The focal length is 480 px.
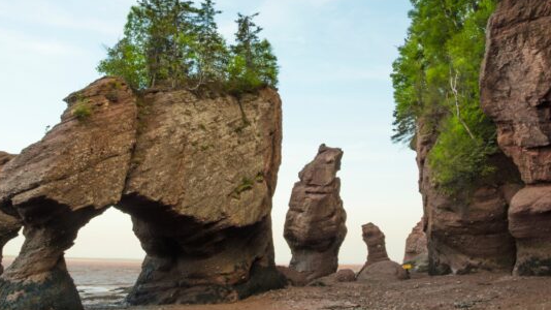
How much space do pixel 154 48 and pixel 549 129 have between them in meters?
20.0

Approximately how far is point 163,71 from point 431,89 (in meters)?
16.7

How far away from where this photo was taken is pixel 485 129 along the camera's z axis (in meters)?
25.3

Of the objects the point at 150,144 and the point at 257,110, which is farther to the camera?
the point at 257,110

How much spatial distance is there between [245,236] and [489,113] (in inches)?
524

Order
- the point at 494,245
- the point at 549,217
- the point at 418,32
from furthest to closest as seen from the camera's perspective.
the point at 418,32, the point at 494,245, the point at 549,217

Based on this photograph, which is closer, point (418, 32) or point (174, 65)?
point (174, 65)

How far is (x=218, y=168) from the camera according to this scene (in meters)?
24.0

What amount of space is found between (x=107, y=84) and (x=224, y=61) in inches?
317

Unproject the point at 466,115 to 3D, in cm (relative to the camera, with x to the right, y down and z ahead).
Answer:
(1025, -221, 2620)

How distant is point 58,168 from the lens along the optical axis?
58.5 ft

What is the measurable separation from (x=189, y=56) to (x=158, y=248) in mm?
10776

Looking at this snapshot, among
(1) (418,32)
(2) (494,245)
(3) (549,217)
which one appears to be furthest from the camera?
(1) (418,32)

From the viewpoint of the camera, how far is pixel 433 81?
30.5 meters

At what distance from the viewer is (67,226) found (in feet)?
61.7

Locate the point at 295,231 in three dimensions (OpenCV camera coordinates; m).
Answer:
(1.65, 6.58, 42.41)

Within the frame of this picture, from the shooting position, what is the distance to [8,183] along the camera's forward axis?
1807 cm

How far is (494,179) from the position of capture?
24775mm

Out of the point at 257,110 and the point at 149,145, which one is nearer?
the point at 149,145

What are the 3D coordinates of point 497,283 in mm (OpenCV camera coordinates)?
(8428, 4834, 19058)

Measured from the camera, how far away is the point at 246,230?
25279 mm

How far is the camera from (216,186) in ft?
77.2

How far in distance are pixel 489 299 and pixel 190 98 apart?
1587 cm
